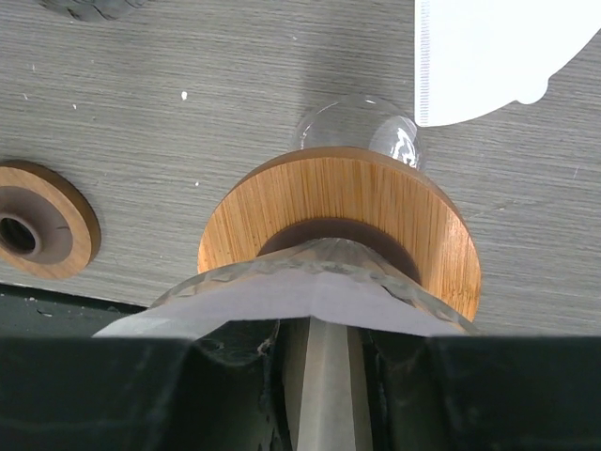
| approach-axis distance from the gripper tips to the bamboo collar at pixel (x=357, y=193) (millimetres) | 5 |
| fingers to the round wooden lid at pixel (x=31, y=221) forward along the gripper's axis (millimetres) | 111 |
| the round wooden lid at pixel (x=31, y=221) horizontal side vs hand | left |
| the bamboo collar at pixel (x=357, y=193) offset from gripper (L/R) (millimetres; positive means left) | -10 |
